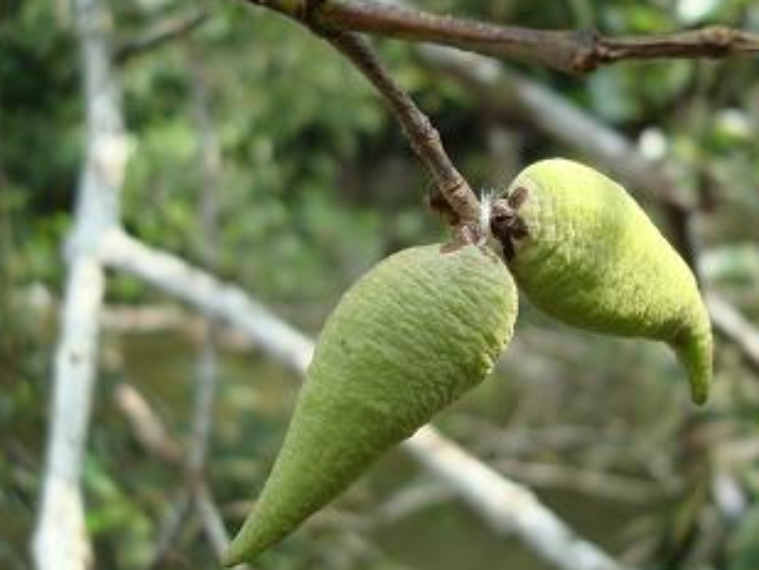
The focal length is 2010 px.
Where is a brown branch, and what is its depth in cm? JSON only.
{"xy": [411, 124], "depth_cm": 30.7}
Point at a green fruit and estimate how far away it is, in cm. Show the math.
Pixel: (384, 377)
Endpoints: (227, 563), (490, 251)
Apparent size = √((490 - 227)² + (563 - 251)²) = 408 px
Real size ≈ 6.1 cm
Depth = focal length × real size / apparent size = 2010 × 6.1 / 408 = 30.1 cm
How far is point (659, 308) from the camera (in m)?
0.327
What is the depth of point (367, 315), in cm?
30.1
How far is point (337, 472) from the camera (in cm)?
29.6
